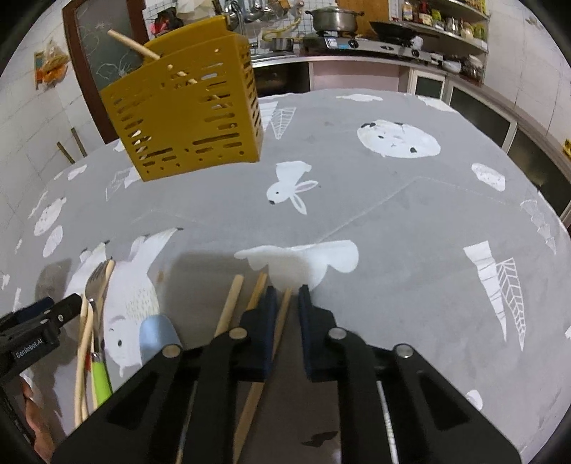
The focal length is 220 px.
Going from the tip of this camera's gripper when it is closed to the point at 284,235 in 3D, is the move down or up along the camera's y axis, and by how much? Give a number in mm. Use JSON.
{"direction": "up", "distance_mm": 36}

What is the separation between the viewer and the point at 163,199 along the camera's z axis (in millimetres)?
194

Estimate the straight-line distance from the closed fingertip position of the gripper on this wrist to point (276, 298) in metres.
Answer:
0.015

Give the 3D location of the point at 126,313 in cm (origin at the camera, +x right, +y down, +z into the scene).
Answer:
(-11.7, 5.8, 12.2)

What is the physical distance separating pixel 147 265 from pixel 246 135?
145mm

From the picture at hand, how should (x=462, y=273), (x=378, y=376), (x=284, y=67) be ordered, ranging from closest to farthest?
(x=378, y=376)
(x=462, y=273)
(x=284, y=67)

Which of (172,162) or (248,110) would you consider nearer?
(248,110)

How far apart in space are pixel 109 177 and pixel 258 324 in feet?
1.074

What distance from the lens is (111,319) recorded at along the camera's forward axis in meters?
0.119

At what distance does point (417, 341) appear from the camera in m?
0.098

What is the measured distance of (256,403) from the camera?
3.46 inches

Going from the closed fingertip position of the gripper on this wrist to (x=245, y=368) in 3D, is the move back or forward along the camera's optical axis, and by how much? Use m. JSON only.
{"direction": "back", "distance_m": 0.065}

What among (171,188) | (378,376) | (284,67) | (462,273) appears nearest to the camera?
(378,376)

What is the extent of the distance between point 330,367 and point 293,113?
11.62 inches

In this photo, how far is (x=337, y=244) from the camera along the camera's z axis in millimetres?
143

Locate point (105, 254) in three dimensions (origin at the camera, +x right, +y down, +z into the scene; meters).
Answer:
(-0.176, 0.019, 0.160)

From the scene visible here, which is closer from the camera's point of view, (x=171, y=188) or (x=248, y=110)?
(x=248, y=110)

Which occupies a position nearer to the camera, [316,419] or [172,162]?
[316,419]

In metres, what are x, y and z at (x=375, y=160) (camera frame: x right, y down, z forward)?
(0.088, -0.072, 0.195)

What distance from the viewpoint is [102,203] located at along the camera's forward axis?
0.691ft

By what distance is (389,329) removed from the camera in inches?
4.15

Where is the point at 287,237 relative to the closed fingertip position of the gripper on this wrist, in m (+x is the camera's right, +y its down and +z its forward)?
(0.000, -0.034, 0.022)

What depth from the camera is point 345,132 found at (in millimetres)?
231

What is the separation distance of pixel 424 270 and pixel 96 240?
302 mm

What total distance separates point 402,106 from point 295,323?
361mm

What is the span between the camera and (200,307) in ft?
0.409

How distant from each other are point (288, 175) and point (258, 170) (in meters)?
0.032
